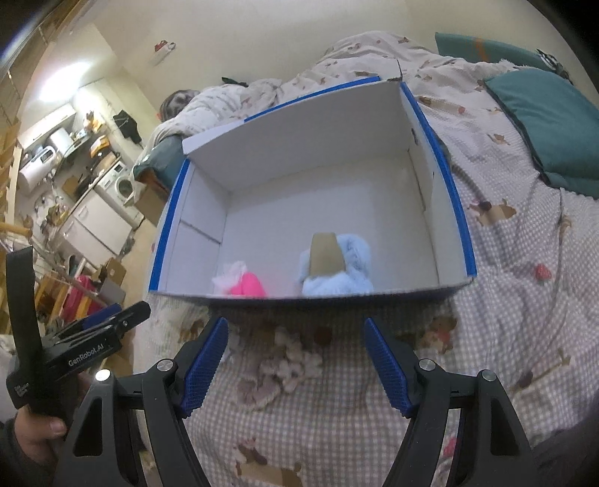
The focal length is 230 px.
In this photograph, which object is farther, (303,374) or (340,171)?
(340,171)

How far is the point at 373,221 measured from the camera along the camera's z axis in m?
0.28

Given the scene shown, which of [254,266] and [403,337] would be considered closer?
[403,337]

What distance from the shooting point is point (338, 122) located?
10.16 inches

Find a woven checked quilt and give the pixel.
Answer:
(505, 307)

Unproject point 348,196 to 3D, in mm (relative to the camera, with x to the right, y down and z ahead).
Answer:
(70, -88, 304)

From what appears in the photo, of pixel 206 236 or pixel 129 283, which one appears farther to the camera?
pixel 129 283

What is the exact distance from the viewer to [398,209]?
0.875 ft

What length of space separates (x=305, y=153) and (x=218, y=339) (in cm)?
29.8

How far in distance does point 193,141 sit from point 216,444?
17.59 inches

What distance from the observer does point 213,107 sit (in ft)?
2.81

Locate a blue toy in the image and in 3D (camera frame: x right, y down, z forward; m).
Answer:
(355, 256), at (0.057, -0.004, 0.222)

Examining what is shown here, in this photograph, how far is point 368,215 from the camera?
0.28 m

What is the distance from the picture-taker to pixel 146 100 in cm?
236.7

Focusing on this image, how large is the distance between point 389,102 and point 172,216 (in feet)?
1.07

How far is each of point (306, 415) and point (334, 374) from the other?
1.99 inches

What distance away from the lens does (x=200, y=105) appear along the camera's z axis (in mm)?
814

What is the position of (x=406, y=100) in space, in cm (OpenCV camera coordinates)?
(11.3, -16.6, 17.7)

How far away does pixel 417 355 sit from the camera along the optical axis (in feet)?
0.57
